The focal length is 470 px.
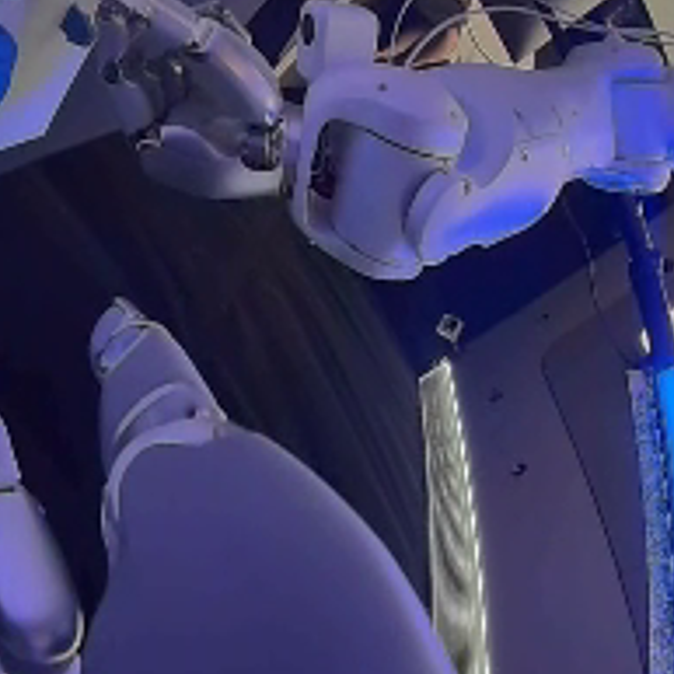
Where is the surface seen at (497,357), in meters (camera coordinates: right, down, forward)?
(0.967, 0.060, 2.928)

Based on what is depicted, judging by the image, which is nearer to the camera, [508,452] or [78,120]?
[78,120]

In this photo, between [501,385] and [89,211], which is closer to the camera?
[89,211]

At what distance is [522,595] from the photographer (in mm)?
1611

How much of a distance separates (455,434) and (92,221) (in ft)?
7.019

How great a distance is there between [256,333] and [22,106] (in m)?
1.044

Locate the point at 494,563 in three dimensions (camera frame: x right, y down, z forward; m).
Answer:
(0.651, 0.644, 1.789)

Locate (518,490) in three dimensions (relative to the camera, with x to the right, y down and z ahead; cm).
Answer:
(80.5, 46.6, 202.4)

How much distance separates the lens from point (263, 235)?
1.811 meters

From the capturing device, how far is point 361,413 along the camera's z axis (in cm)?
189.3

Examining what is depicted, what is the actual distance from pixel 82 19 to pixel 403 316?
287.2cm

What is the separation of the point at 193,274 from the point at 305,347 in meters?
0.562

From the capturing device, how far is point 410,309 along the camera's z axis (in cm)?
310.8

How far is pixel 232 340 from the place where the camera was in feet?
3.926

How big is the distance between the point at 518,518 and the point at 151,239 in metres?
1.626

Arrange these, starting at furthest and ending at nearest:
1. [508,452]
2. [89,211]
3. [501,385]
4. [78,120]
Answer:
1. [501,385]
2. [508,452]
3. [89,211]
4. [78,120]

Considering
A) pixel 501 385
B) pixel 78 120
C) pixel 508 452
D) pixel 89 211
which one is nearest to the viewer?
pixel 78 120

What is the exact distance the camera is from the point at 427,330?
3156mm

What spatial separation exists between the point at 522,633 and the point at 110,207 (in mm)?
1594

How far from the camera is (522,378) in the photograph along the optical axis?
2626mm

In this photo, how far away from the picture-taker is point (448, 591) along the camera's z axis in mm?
1784

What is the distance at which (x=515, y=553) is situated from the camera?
1.780 metres
